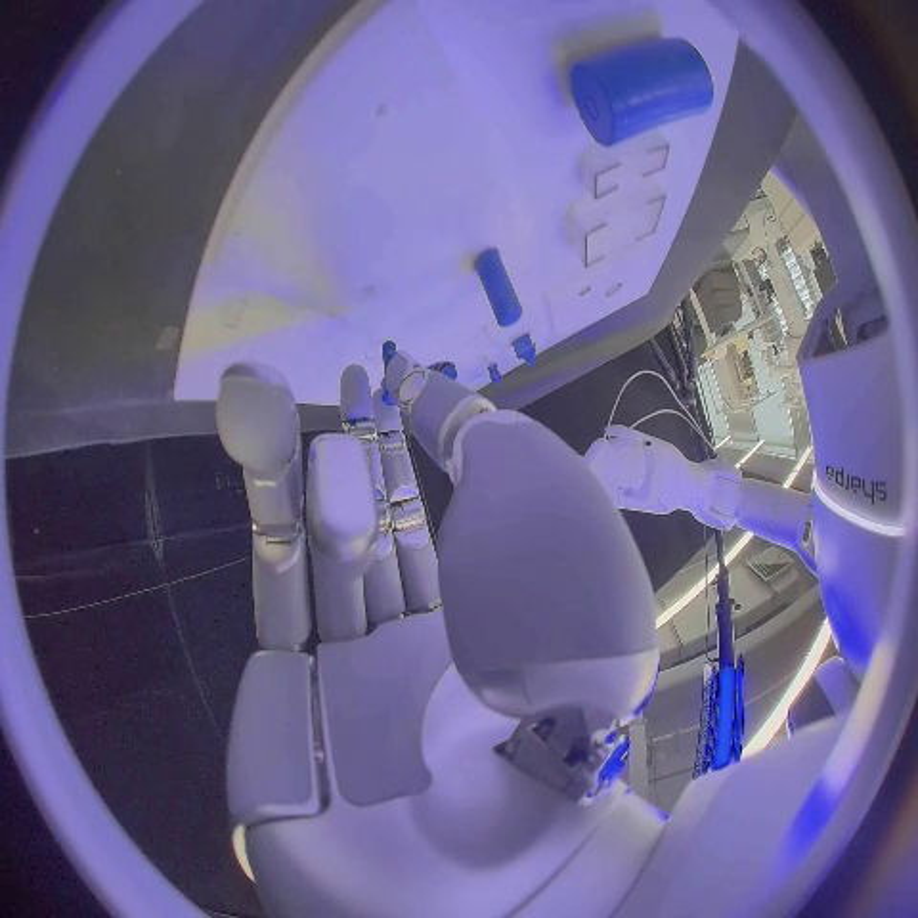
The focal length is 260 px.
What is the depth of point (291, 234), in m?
0.087
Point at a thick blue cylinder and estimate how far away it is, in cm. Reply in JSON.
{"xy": [505, 305], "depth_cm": 13.1}
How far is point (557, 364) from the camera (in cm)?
49.6
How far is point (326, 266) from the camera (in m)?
0.112
